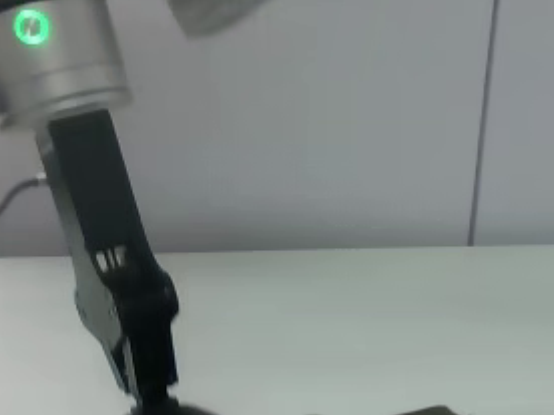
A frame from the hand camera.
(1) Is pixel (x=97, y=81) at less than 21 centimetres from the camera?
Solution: No.
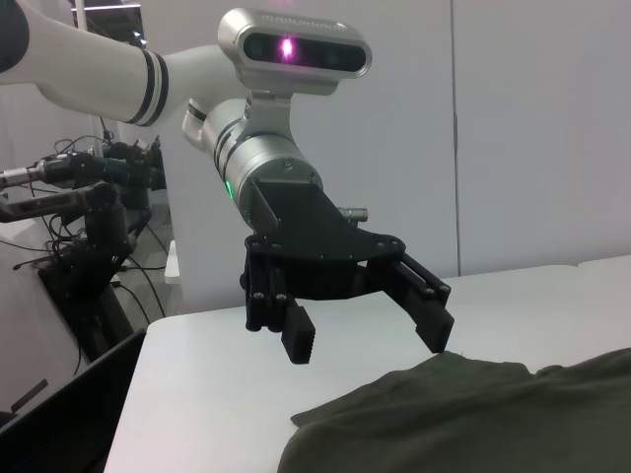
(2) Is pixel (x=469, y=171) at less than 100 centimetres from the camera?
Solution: Yes.
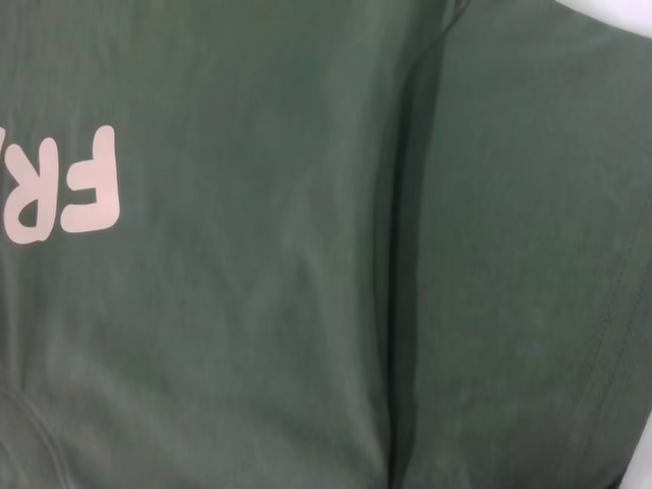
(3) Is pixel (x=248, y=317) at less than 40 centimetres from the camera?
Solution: Yes.
